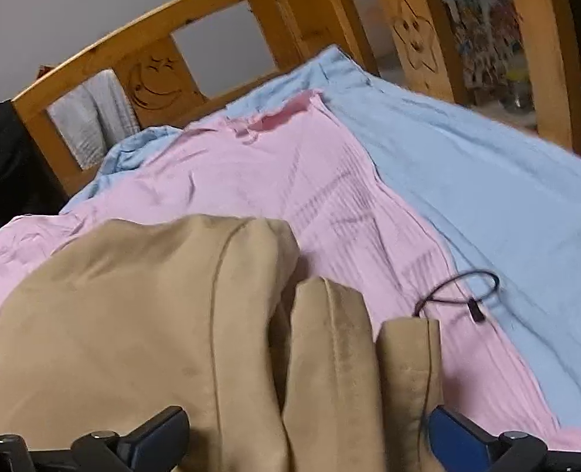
Query: Work out how much farther point (95, 127) lies from the camera than point (507, 281) does.
Result: 851mm.
Query: Work out how much farther point (125, 107) lies from the camera than point (196, 393) does.
Result: 918mm.
Query: Work out how much farther point (253, 316) lies from the camera than point (418, 326) does.
Result: 31mm.
Query: distance from point (418, 326) to point (125, 107)?
Result: 1120mm.
Query: From this vantage point, how far off is point (444, 438)?
Result: 104mm.
Query: Work out how far point (196, 393) is from point (95, 127).
Result: 1083mm.
